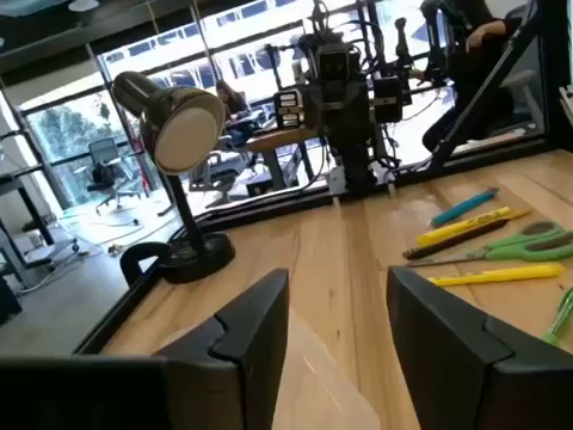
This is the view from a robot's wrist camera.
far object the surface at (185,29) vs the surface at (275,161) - the surface at (185,29)
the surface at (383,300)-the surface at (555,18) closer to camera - the surface at (383,300)
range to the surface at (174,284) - 62.0 cm
